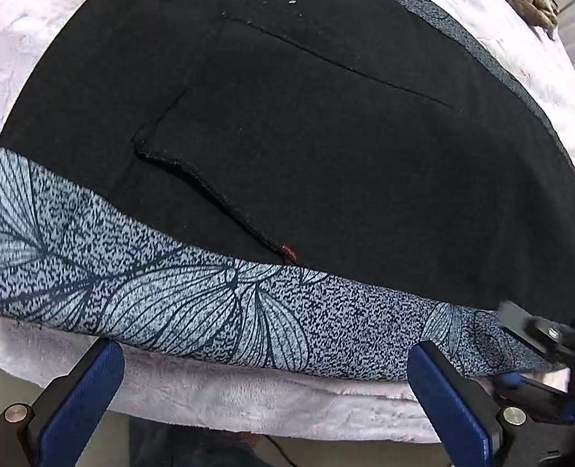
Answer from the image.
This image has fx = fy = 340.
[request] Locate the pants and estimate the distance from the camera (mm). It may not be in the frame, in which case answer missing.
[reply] [316, 132], 180 mm
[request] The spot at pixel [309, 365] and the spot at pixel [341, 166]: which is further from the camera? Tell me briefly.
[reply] The spot at pixel [341, 166] sits farther back.
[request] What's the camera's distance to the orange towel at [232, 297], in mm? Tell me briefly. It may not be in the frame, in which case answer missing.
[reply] missing
